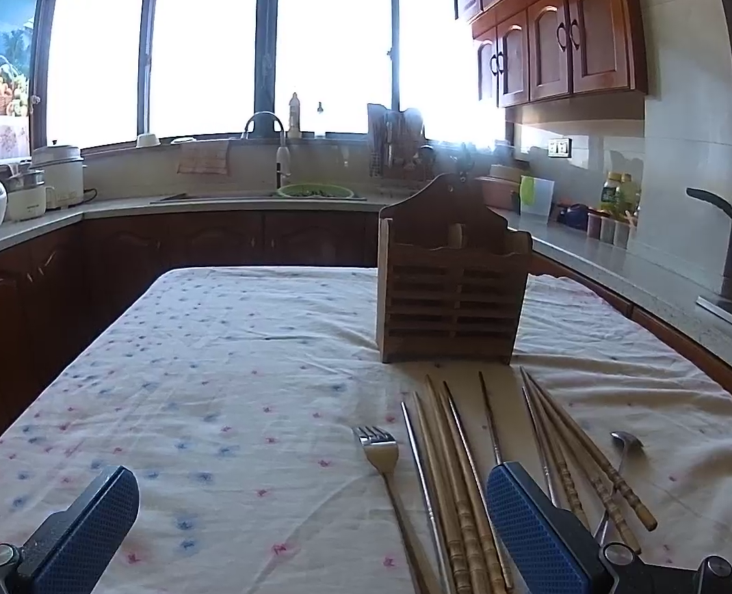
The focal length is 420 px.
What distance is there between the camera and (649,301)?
0.589 meters

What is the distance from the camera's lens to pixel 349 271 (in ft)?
2.341

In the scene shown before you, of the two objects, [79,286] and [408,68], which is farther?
[408,68]

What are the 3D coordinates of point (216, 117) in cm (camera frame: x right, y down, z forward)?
(-73.5, -94.7, 195.1)

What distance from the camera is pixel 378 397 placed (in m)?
0.343

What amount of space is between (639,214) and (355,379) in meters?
1.027

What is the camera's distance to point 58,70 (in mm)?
1669

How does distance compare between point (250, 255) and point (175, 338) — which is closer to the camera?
point (175, 338)

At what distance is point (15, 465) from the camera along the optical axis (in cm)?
19.7

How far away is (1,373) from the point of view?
830 millimetres

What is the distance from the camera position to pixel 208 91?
1904mm

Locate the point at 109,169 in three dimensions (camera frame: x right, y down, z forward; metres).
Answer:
(-1.246, -0.682, 1.769)

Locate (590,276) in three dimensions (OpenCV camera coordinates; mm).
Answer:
(450, -51, 762)

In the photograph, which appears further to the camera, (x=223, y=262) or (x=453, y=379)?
(x=223, y=262)

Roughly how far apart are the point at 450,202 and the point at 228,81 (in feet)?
6.399

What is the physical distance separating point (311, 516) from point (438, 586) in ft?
0.269

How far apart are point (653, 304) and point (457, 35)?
6.367 ft

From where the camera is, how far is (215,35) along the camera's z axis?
181.4cm

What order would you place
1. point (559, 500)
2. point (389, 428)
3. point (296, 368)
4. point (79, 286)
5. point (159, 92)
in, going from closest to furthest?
1. point (559, 500)
2. point (389, 428)
3. point (296, 368)
4. point (79, 286)
5. point (159, 92)

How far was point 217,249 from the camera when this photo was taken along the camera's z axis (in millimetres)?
1426

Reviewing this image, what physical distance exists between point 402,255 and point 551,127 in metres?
1.820

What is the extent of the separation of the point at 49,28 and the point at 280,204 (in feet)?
6.345

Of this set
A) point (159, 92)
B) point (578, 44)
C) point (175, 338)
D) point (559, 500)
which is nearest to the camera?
point (559, 500)
